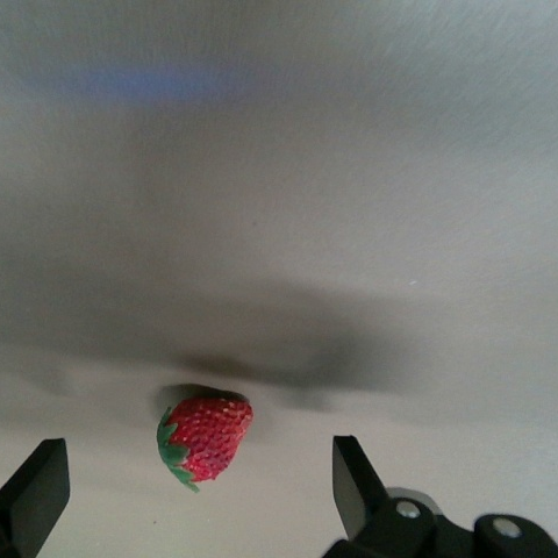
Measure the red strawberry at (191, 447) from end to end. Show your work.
True size ≈ 3.2 cm
Opposite edges: (177, 476), (218, 397)
Apparent size = sqrt((218 - 177)^2 + (476 - 397)^2) = 89 px
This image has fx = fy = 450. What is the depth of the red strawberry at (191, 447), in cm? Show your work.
Depth = focal length * true size / apparent size = 450 * 3.2 / 89 = 16.2 cm
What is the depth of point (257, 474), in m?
0.21
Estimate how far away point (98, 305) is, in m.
0.16
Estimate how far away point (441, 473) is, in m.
0.19
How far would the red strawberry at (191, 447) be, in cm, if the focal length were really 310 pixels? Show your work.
Depth = focal length * true size / apparent size = 310 * 3.2 / 89 = 11.1 cm
